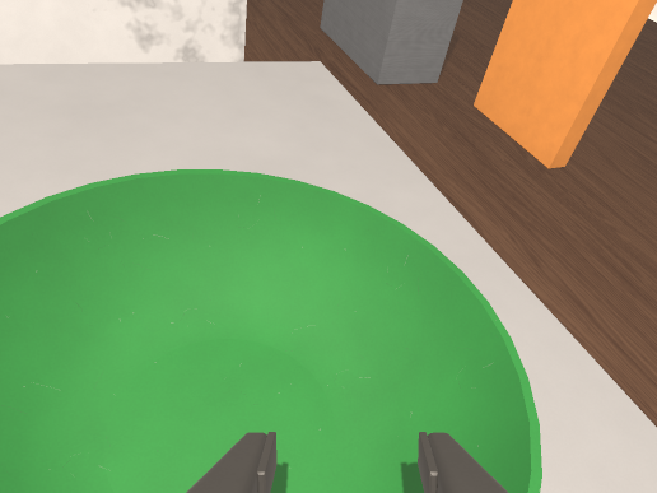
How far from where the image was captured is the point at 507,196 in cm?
186.0

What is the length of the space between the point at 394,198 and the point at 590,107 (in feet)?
6.348

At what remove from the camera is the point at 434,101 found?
7.796 ft

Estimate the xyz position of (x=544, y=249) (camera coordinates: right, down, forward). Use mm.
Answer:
(705, 9, 1655)

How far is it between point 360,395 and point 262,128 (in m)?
0.201

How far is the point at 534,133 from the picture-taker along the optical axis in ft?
6.918

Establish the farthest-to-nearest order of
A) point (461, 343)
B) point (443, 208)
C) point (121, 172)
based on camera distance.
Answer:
point (443, 208)
point (121, 172)
point (461, 343)

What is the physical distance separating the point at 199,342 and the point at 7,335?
61 mm

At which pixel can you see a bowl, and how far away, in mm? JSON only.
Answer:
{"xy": [162, 371], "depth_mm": 182}

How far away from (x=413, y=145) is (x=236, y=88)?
5.682 feet

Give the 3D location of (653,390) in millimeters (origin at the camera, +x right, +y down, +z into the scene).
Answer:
(835, 369, 1271)

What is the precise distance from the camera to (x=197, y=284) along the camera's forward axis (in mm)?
205

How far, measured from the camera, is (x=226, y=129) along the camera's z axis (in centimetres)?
32.2

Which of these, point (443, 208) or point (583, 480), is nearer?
point (583, 480)

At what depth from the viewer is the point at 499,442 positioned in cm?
14.5

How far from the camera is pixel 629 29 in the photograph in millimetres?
1731

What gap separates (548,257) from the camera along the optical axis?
162.2 cm
